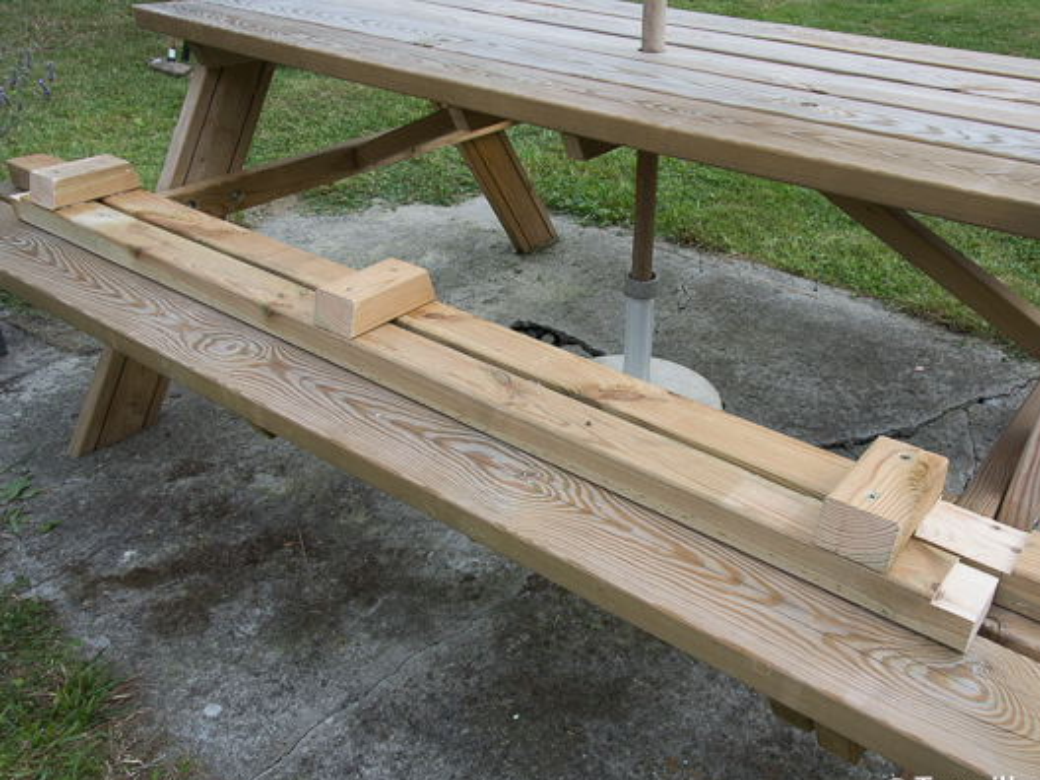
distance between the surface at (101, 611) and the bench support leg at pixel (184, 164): 0.82 m.
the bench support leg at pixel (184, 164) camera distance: 2.04 m.
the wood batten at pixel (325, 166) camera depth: 2.18 m.
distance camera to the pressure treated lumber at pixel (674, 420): 1.23 m.
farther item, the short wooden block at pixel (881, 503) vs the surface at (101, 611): The surface at (101, 611).
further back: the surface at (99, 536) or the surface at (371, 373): The surface at (99, 536).
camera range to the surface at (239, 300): 1.45 m.
